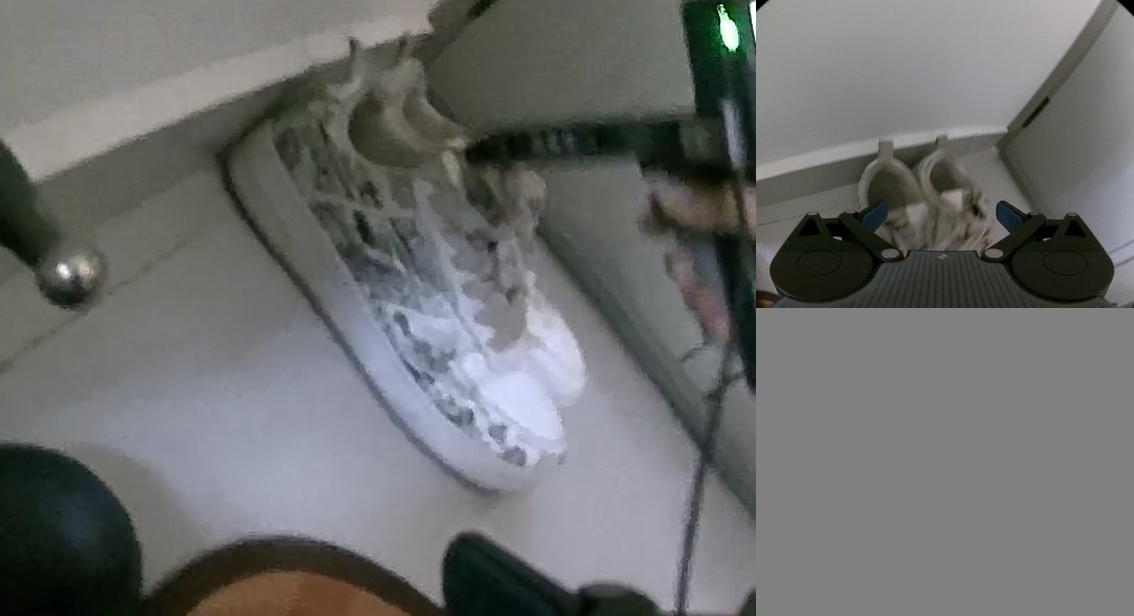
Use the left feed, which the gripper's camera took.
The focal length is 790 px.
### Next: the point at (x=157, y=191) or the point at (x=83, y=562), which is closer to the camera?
The point at (x=83, y=562) is closer.

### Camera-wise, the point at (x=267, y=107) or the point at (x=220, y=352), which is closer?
The point at (x=220, y=352) is closer.

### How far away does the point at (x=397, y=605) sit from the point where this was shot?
Approximately 345 mm.

